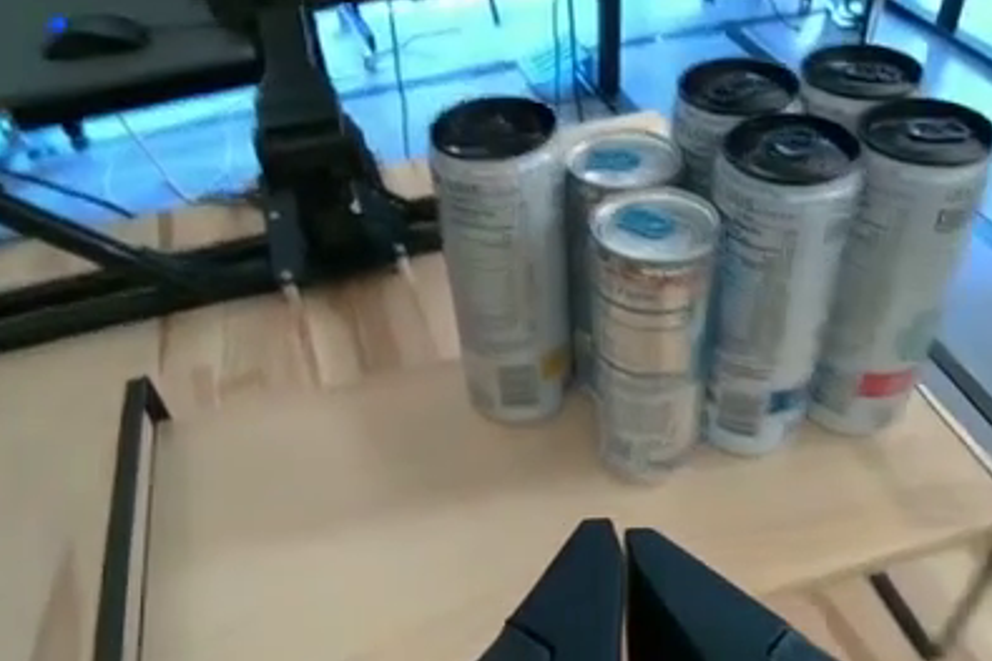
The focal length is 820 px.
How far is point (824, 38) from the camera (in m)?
2.995
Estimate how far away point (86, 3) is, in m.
1.096
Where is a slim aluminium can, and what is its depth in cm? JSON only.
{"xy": [621, 162], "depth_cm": 35.6}
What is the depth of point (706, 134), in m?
0.346
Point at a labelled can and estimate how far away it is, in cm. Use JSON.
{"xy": [927, 136], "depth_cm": 32.0}
